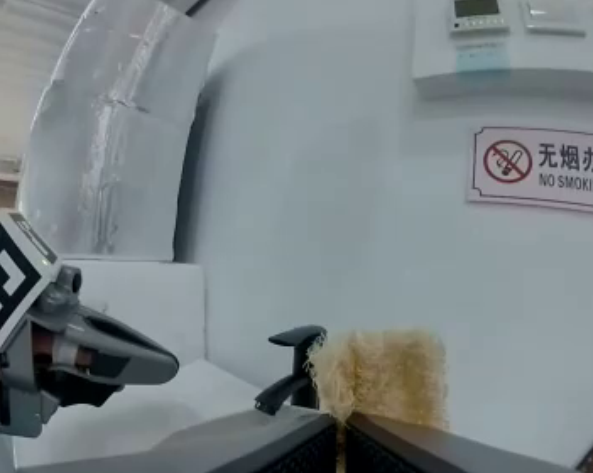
Operator: What depth would a depth sensor at the camera report for the surface at (x=141, y=428)?
Robot: 303 mm
Operator: Figure out the depth difference between the surface at (x=435, y=181) and the closer surface at (x=424, y=365)
Robot: 233 mm
Operator: Give an estimate of the distance between the surface at (x=284, y=434) and the surface at (x=402, y=146).
Robot: 403 mm
Operator: Note to self: check how much farther the surface at (x=298, y=255) is from the camera than the surface at (x=284, y=434).
Robot: 385 mm
